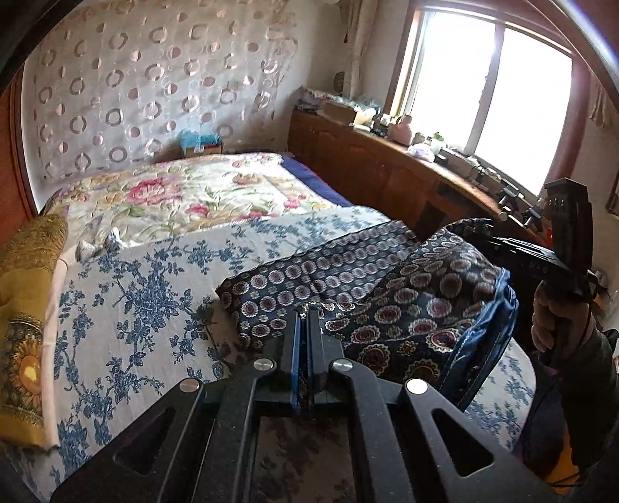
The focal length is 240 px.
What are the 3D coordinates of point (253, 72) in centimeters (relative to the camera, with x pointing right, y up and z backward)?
(-37.3, 144.2, -138.0)

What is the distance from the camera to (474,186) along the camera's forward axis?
1153mm

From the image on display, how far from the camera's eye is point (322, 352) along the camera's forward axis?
85 millimetres

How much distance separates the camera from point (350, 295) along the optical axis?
0.240 m

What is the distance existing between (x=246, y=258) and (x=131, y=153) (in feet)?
5.659

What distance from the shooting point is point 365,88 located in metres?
1.570

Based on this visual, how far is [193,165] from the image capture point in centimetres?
104.5

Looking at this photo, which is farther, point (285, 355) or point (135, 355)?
point (135, 355)

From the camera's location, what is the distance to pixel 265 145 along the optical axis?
73.82 inches

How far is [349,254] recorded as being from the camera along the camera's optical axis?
0.912 feet

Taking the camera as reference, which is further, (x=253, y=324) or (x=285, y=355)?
(x=253, y=324)

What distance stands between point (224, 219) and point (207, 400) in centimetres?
73.6

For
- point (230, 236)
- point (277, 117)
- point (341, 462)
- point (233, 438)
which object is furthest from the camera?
point (277, 117)

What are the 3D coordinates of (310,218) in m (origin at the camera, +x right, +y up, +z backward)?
(0.012, 0.067, -0.365)

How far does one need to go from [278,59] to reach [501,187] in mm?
1840

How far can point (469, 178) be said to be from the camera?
1192 millimetres

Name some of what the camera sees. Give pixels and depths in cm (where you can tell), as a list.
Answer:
- blue-flowered bedspread [135,293]: 20.9 cm
- wooden cabinet [387,170]: 135.6 cm
- yellow folded cloth [27,305]

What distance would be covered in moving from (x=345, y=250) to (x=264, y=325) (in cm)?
13.5
